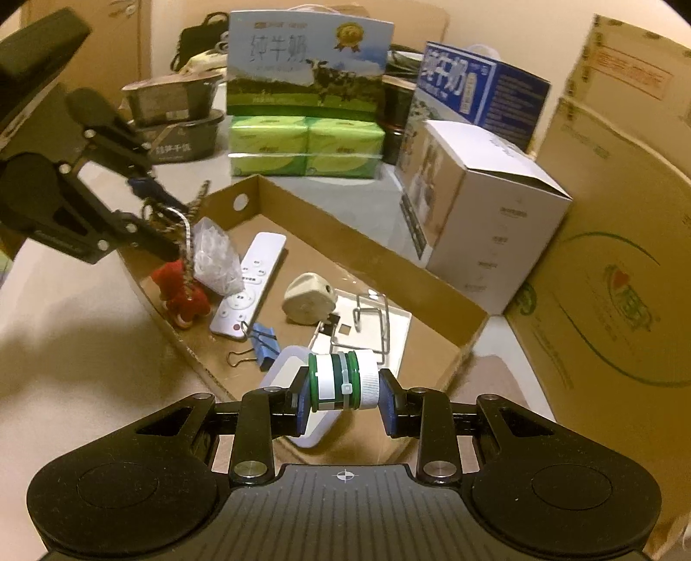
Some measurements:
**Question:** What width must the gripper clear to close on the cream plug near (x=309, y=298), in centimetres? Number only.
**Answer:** 4.9

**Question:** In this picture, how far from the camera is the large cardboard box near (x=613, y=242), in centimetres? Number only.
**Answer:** 20.9

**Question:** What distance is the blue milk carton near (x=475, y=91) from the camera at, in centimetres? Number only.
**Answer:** 30.9

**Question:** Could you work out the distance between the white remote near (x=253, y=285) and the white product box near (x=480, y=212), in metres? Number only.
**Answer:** 0.233

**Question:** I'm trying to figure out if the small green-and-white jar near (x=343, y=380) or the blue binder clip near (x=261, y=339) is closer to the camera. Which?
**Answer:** small green-and-white jar

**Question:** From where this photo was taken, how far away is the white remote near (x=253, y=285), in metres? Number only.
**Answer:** 0.328

